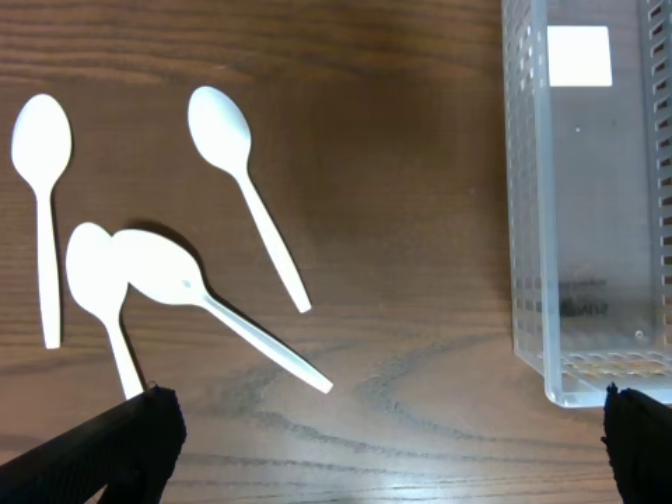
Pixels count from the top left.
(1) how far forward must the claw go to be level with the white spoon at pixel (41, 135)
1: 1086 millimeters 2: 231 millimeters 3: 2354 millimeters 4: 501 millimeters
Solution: 2
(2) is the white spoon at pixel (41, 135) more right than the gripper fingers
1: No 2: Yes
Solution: 1
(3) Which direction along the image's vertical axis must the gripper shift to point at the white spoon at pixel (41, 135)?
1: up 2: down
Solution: 1
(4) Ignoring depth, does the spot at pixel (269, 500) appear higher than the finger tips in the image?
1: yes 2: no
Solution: 2
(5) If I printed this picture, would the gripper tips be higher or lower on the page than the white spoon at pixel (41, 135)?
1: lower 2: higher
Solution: 1
